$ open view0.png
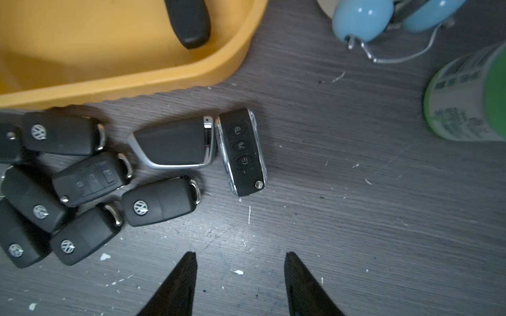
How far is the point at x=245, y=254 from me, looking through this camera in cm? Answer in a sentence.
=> Its depth is about 17.4cm.
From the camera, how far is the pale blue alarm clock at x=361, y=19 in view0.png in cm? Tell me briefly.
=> Approximately 10.8cm.
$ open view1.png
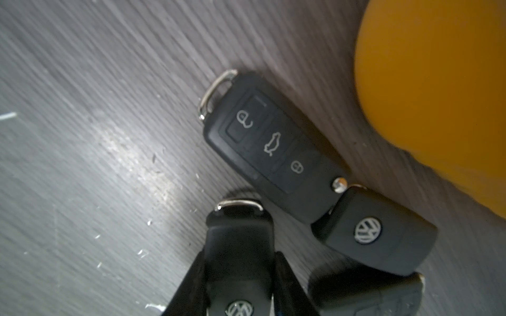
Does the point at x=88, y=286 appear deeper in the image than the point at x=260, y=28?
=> Yes.
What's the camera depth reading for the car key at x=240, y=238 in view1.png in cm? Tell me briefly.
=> Roughly 7.8cm from the viewpoint.
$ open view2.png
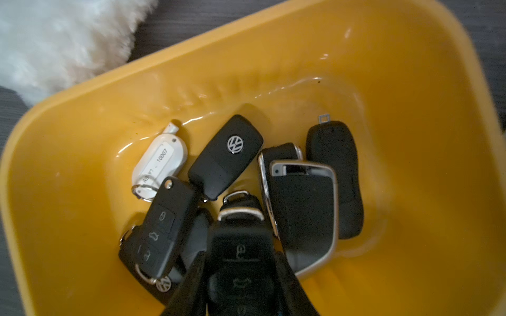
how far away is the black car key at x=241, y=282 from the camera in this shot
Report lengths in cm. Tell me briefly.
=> Somewhere near 6.9cm.
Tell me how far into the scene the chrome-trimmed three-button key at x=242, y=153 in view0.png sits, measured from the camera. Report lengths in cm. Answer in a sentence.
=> I'd say 14.4cm.
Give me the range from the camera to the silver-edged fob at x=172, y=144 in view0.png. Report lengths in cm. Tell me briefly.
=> Roughly 15.2cm from the viewpoint.
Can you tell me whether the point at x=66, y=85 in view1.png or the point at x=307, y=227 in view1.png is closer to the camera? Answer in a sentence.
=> The point at x=66, y=85 in view1.png is closer.
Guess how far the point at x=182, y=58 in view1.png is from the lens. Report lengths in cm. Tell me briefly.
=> Close to 7.2cm.
